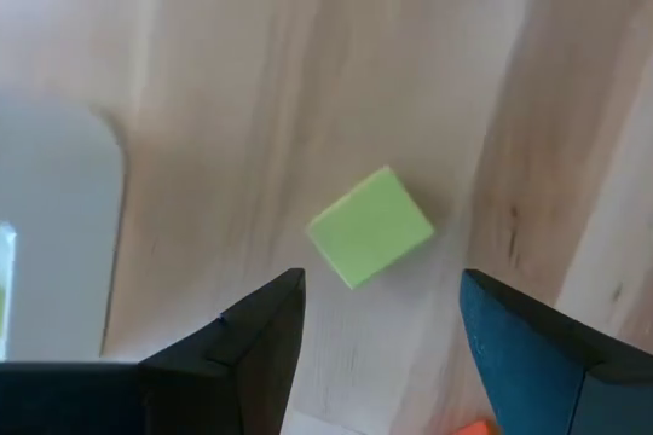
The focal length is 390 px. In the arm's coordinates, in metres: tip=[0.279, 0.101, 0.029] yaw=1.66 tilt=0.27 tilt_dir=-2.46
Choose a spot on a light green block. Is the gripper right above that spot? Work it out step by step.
Light green block: pixel (373, 225)
Spot straight below the gripper: (395, 265)
Error right in the picture ≈ -0.008 m
Error up in the picture ≈ 0.014 m
Picture right, in the arm's axes = (cos(yaw), sin(yaw)) = (cos(1.66), sin(1.66)) = (-0.089, 0.996)
Picture up, in the arm's axes = (-sin(yaw), cos(yaw)) = (-0.996, -0.089)
Move = error right · picture right + error up · picture up = -0.008 · (-0.089, 0.996) + 0.014 · (-0.996, -0.089) = (-0.013, -0.009) m
New position = tip + move = (0.279, 0.101) + (-0.013, -0.009) = (0.266, 0.092) m
Distance to move = √((-0.013)² + (-0.009)²) = 0.016 m
Lined up (within 0.02 m)? 0.016 < 0.02, so yes
